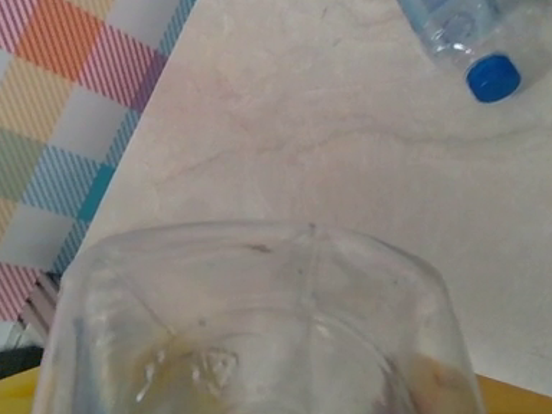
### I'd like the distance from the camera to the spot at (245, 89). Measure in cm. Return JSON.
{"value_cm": 60.2}

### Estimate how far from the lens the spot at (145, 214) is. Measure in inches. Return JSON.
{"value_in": 25.9}

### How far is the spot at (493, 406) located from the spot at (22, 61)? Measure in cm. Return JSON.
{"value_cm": 68.7}

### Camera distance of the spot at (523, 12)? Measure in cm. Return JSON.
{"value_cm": 42.8}

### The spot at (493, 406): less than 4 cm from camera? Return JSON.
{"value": false}

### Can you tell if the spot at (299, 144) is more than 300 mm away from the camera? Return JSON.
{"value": true}

